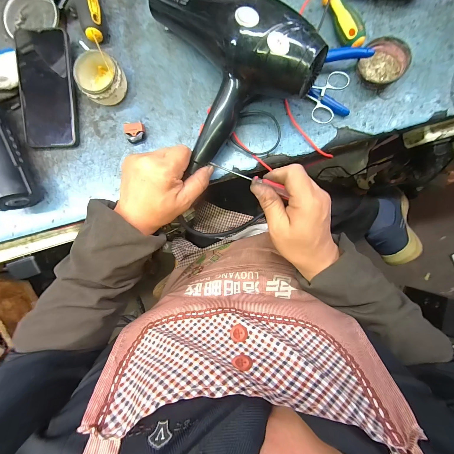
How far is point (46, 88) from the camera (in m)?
0.313
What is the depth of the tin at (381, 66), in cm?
29.7
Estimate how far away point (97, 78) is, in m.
0.292
